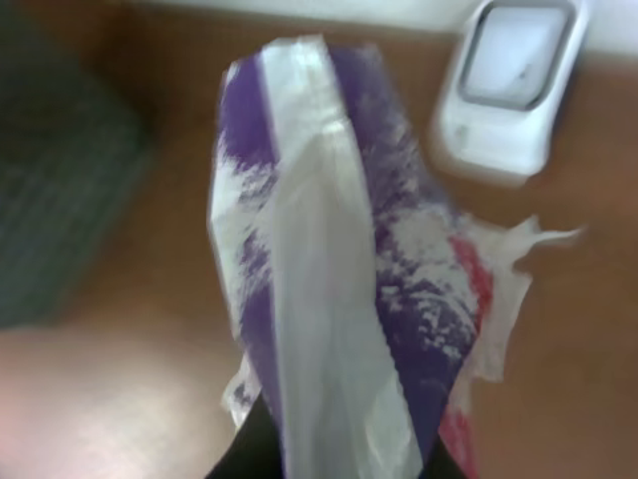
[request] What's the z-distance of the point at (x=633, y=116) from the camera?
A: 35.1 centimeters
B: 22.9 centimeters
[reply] A: 35.1 centimeters
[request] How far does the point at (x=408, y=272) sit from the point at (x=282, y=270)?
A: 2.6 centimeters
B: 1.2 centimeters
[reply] A: 2.6 centimeters
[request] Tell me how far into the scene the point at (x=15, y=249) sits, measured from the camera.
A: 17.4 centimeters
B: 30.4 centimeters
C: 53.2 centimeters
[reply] C: 53.2 centimeters
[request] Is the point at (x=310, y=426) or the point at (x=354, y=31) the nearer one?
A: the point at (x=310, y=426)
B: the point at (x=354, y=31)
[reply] A: the point at (x=310, y=426)
